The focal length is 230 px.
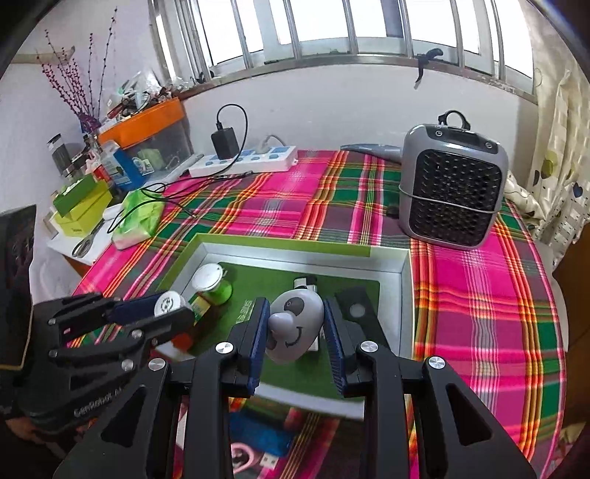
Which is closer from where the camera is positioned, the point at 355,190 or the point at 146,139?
the point at 355,190

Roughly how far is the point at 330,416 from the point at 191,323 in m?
0.12

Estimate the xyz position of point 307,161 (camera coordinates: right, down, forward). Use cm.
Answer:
(2.8, -17.4, 43.5)

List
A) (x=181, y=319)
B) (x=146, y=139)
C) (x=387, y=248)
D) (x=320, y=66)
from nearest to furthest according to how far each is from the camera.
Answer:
(x=181, y=319), (x=387, y=248), (x=320, y=66), (x=146, y=139)

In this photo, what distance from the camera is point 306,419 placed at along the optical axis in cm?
13.4

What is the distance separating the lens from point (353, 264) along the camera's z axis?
21.9cm

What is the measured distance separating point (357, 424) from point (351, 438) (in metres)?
0.01

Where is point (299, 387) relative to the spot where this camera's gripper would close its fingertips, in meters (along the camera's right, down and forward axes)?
(0.003, 0.073, 0.023)

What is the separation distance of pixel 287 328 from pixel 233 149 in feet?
1.48

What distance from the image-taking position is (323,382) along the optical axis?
0.501 ft

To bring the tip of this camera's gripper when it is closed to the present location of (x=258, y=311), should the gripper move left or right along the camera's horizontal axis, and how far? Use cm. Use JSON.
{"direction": "left", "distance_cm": 1.8}

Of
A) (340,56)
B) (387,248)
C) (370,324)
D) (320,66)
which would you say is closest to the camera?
(370,324)

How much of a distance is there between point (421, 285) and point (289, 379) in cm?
14.9

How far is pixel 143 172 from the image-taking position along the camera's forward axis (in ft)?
1.81

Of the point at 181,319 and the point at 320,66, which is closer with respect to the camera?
the point at 181,319

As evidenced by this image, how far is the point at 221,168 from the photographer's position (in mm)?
449

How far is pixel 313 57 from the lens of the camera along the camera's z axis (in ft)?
1.33

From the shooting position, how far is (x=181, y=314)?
134 millimetres

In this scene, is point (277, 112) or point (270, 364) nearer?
point (270, 364)

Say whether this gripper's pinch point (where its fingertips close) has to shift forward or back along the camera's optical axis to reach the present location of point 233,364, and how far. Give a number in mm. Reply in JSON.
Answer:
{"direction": "back", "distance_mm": 56}

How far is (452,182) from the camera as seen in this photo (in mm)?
167

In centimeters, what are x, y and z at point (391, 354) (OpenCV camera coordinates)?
(3.6, 4.0, 7.2)

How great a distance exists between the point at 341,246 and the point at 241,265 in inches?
4.55

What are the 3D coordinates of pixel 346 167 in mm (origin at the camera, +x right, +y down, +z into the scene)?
(97, -148, 394)

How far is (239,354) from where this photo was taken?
2.95 inches

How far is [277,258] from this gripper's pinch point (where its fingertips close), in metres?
0.12

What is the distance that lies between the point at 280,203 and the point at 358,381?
0.28 metres
